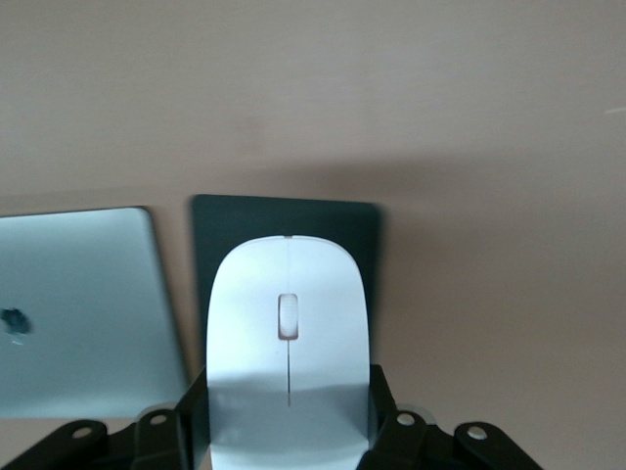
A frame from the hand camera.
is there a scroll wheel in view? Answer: yes, there's one near the middle of the picture.
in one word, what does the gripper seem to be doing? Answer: grasping
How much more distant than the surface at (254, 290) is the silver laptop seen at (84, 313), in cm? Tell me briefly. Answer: The silver laptop seen at (84, 313) is 20.6 cm farther back.
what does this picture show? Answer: a white mouse held between black gripper fingers over a dark flat rectangle, with a silver device with a dark logo to the left on a plain pale surface.
